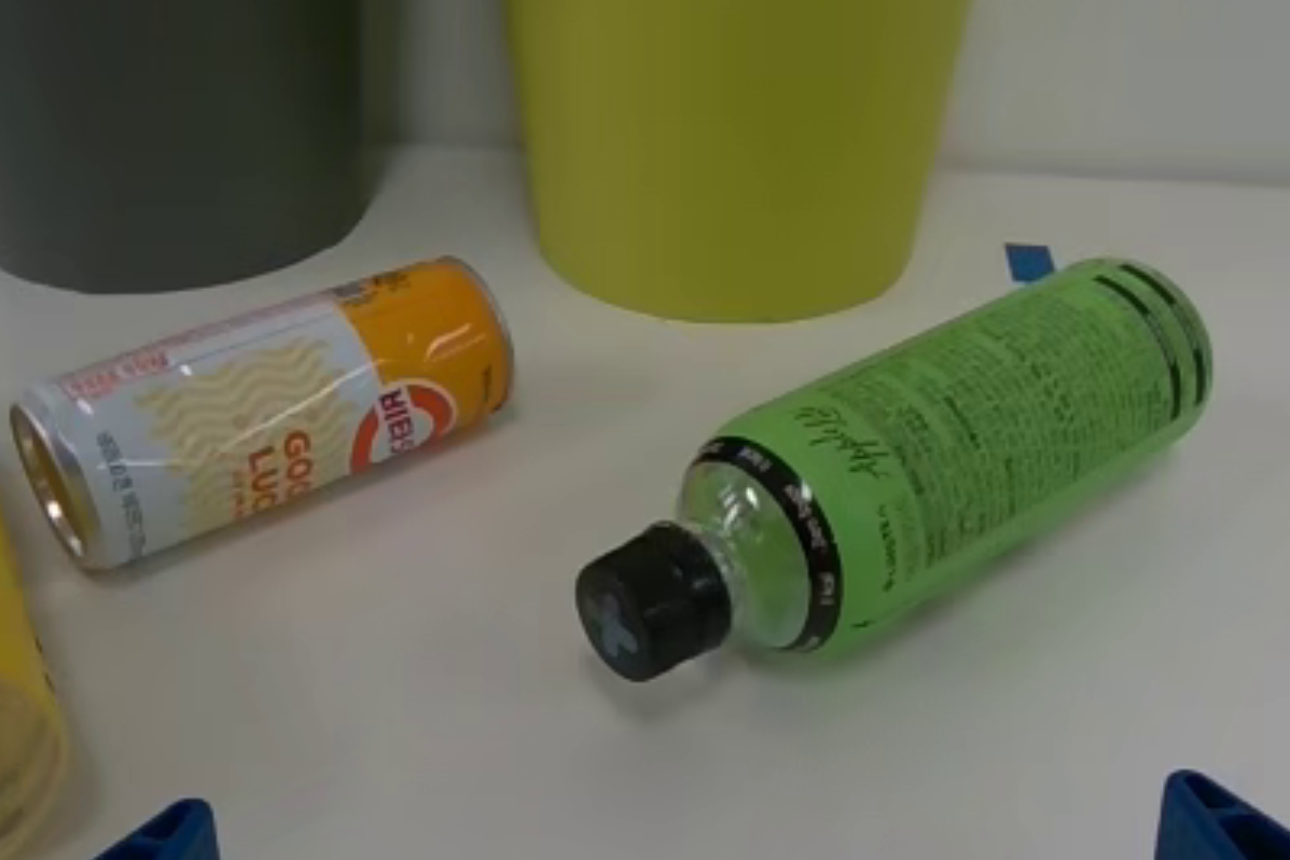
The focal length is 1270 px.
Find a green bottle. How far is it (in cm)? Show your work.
Position in the image: (948, 457)
Edges: (836, 373), (952, 586)
Apparent size = √((952 - 836)² + (586 - 373)²) = 243 px
Physical size ≈ 6.0 cm
Depth = focal length · physical size / apparent size = 1270 · 6.0 / 243 = 31.4 cm
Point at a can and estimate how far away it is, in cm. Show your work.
Position in the image: (263, 415)
Edges: (36, 494), (503, 320)
Apparent size = √((503 - 36)² + (494 - 320)²) = 498 px
Physical size ≈ 13.7 cm
Depth = focal length · physical size / apparent size = 1270 · 13.7 / 498 = 34.9 cm
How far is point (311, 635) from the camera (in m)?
0.33
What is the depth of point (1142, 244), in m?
0.55
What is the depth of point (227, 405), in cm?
34.0
